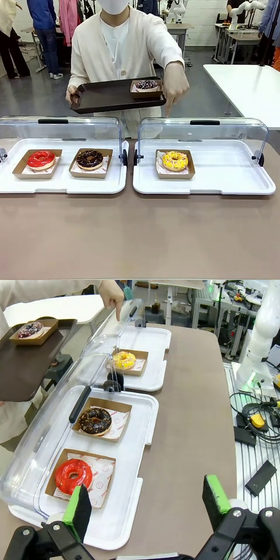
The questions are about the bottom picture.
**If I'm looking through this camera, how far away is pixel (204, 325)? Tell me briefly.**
The z-distance from the camera to pixel (204, 325) is 276.9 cm.

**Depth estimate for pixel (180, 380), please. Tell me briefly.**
The z-distance from the camera to pixel (180, 380) is 73.7 cm.

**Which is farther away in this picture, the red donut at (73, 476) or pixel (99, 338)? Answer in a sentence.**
Between the red donut at (73, 476) and pixel (99, 338), the more distant from the lens is pixel (99, 338).

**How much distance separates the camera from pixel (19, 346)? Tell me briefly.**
Along the camera's viewing axis, pixel (19, 346) is 50.4 cm out.

